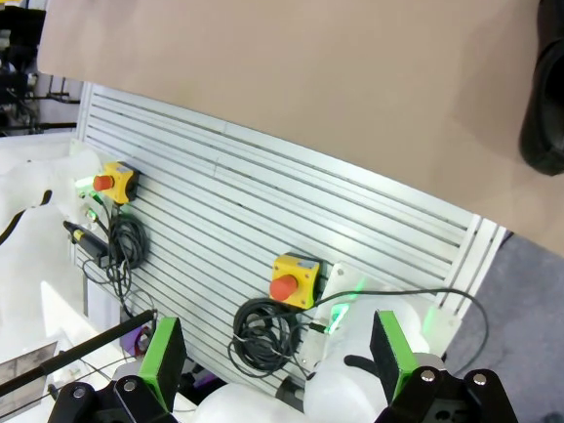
Comparing the surface at (12, 50) and the shoe at (555, 107), the more distant object is the surface at (12, 50).
The vector from the surface at (280, 373) to the shoe at (555, 107) has a length of 0.683 meters.
Relative to the camera, the surface at (228, 419) sits at a depth of 0.288 meters.
The 3D distance between the surface at (298, 48) and the surface at (228, 419) comes to 0.440 meters.
A straight line from the surface at (274, 79) to the surface at (340, 250) would be 0.307 meters long.
